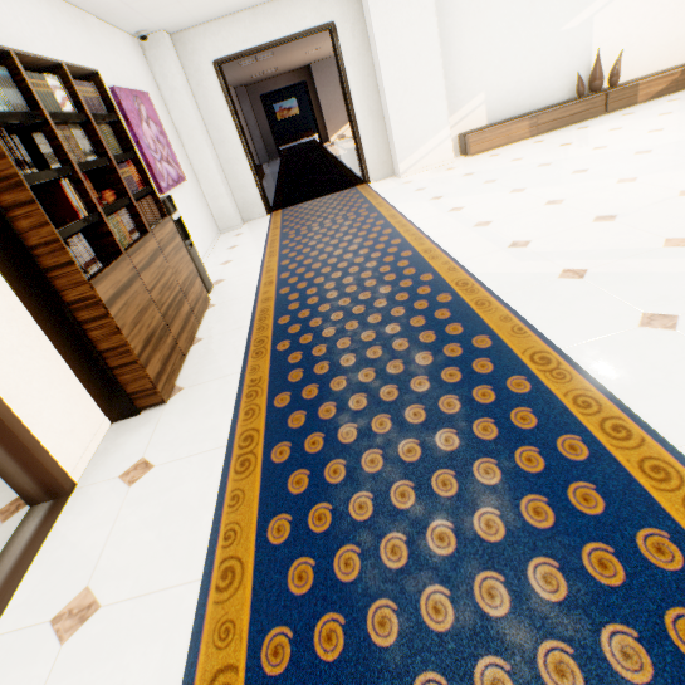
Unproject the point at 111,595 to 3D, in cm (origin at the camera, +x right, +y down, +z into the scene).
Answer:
(-96, 104, 167)

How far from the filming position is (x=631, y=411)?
5.74ft

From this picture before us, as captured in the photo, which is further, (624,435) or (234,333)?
(234,333)

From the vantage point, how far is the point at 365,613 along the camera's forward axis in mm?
1356

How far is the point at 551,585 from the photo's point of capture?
1288mm

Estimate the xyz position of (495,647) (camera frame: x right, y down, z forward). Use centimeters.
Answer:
(44, 88, 119)

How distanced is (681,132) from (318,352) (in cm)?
551

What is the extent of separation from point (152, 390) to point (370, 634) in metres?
2.08

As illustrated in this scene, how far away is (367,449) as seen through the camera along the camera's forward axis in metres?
1.96

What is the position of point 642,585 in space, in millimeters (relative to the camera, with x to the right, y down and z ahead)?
(893, 722, 1228)

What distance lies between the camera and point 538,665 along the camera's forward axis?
1.14 metres

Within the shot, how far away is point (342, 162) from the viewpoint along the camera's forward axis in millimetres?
10916

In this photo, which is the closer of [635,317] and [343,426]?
[343,426]

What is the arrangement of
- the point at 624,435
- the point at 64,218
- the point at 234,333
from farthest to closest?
the point at 234,333, the point at 64,218, the point at 624,435

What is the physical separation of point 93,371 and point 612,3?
365 inches

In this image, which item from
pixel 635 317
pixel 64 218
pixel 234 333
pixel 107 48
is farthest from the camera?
pixel 107 48

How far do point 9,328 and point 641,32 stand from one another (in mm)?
9852

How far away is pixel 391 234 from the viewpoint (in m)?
4.61

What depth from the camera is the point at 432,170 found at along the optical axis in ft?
22.9

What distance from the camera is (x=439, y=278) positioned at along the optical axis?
332 cm

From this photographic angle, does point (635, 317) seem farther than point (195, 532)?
Yes

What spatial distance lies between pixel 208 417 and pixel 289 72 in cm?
1848

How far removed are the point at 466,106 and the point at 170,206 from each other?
5696 mm
